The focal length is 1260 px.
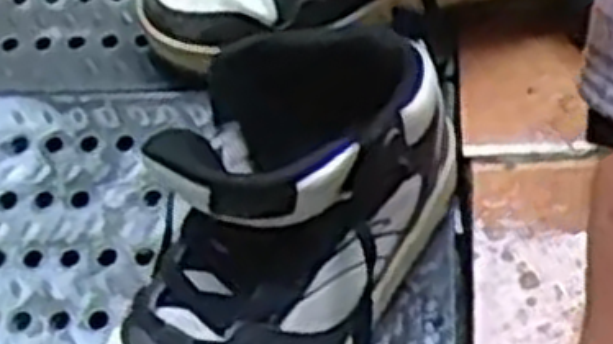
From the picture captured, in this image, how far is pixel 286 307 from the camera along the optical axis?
551 mm

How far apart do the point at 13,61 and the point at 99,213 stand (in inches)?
4.27

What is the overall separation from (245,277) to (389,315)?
9.9 cm

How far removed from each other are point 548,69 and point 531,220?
0.327 feet

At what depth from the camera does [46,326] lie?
2.081 ft

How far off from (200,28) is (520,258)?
208 millimetres

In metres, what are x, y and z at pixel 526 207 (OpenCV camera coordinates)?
(0.114, 0.018, 0.643)

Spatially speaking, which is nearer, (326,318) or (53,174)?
(326,318)

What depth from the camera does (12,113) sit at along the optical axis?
0.689 metres

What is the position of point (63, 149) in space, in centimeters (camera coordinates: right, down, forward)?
(-12.8, -1.1, 67.7)

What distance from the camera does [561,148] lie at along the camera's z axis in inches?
26.39

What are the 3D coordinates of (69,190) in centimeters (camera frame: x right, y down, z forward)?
(-12.4, 1.0, 66.8)

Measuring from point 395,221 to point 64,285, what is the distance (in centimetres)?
17.9

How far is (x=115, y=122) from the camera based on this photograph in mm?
684

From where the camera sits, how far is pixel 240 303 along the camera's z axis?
1.798ft

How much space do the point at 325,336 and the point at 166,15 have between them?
20.8 centimetres

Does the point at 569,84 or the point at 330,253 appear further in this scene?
the point at 569,84

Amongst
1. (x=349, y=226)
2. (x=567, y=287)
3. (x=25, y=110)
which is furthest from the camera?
(x=25, y=110)

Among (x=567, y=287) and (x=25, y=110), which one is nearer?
(x=567, y=287)

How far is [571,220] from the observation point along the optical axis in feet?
2.068

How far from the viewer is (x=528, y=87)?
684 millimetres

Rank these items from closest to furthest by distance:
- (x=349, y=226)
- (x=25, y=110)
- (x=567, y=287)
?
(x=349, y=226), (x=567, y=287), (x=25, y=110)

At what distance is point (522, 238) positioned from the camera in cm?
62.9
